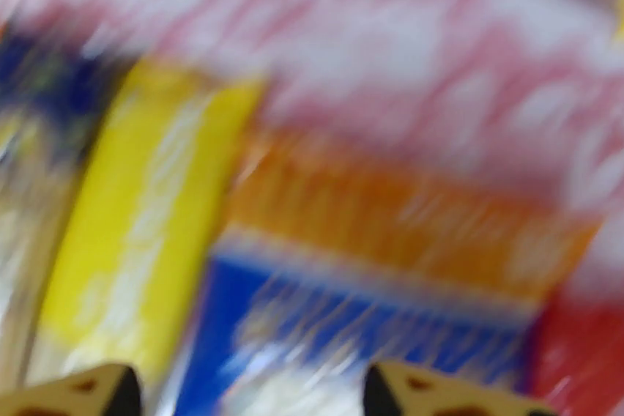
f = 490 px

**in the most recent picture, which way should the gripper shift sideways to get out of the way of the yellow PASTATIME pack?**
Right.

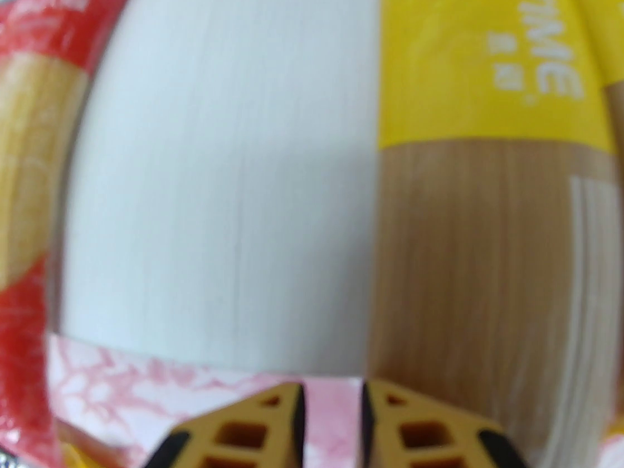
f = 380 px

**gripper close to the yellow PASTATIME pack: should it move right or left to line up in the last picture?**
Right.

